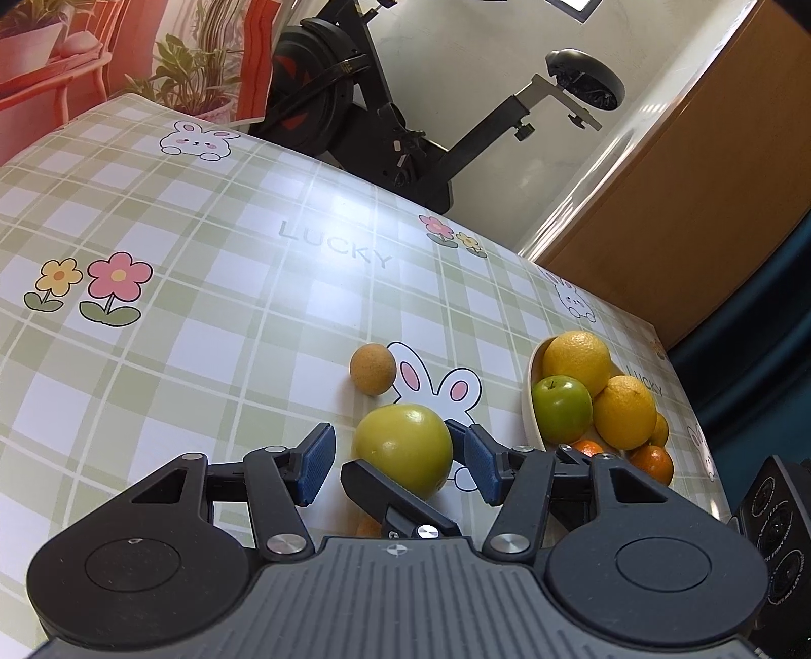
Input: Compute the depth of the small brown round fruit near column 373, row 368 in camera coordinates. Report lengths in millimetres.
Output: The small brown round fruit near column 373, row 368 sits about 195 mm away.
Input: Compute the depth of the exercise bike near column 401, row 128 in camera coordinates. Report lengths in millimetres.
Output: The exercise bike near column 401, row 128 sits about 718 mm away.
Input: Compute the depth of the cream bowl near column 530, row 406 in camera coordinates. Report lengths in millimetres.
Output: The cream bowl near column 530, row 406 sits about 226 mm away.
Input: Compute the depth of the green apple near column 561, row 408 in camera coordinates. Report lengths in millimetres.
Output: The green apple near column 561, row 408 sits about 224 mm away.
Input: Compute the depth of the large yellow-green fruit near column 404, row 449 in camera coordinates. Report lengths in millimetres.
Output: The large yellow-green fruit near column 404, row 449 sits about 141 mm away.
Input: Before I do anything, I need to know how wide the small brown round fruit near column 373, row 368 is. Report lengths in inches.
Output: About 1.0 in.
